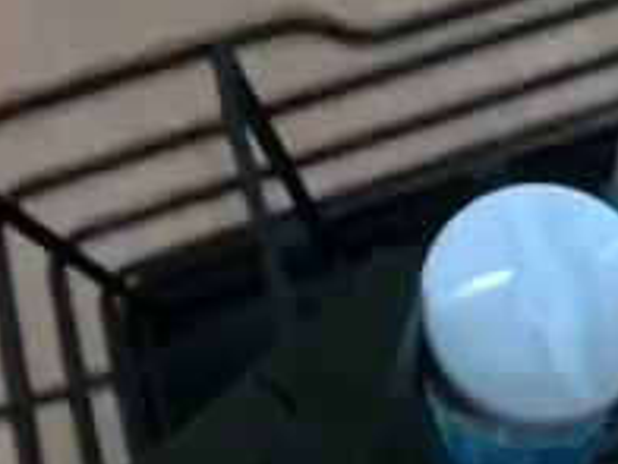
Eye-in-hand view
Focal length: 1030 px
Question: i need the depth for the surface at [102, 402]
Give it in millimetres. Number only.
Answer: 215

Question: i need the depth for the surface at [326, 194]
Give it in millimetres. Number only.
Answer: 217

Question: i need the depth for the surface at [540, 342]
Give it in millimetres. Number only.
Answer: 87

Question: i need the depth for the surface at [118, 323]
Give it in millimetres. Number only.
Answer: 201

